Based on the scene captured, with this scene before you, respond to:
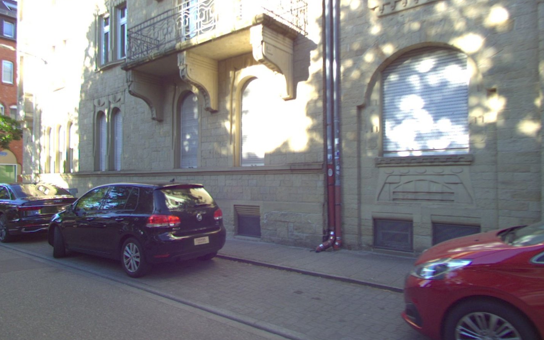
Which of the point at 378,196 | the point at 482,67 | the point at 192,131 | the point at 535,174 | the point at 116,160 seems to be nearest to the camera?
the point at 535,174

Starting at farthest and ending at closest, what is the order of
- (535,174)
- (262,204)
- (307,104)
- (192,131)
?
(192,131), (262,204), (307,104), (535,174)

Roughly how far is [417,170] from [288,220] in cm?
270

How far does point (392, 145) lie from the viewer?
7.58m

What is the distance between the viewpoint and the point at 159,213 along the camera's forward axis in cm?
553

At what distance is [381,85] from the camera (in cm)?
764

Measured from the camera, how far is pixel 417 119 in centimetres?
732

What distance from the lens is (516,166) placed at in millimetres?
6151

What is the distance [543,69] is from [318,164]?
3.75 meters

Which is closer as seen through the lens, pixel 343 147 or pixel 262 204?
pixel 343 147

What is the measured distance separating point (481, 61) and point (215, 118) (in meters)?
5.70

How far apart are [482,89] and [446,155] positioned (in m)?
1.15

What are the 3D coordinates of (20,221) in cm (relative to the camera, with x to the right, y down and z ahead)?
(-589, 118, 849)

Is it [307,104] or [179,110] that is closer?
[307,104]

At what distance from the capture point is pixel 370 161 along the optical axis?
761cm

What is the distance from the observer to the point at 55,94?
15.9m

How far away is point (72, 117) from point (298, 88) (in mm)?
10935

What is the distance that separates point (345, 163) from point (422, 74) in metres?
2.09

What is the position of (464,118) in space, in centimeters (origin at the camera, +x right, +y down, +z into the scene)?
(326, -85, 684)

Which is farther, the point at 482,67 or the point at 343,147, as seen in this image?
the point at 343,147

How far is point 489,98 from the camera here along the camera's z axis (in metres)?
6.48

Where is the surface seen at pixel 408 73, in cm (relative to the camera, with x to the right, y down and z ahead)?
(255, -176, 745)

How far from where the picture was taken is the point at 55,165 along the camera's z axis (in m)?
16.0
